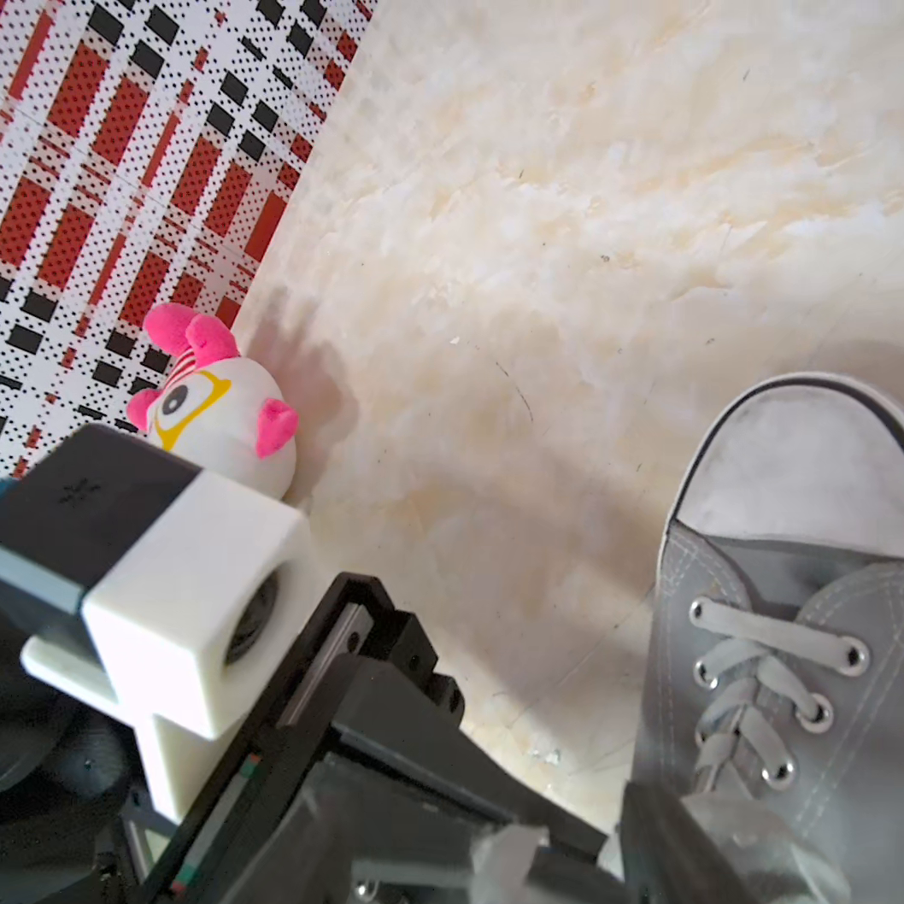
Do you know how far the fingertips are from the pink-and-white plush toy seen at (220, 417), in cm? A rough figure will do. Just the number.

33

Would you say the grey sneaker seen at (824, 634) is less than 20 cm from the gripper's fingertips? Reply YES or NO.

YES

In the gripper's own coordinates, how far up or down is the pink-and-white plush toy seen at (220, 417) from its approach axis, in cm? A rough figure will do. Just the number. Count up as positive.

-3

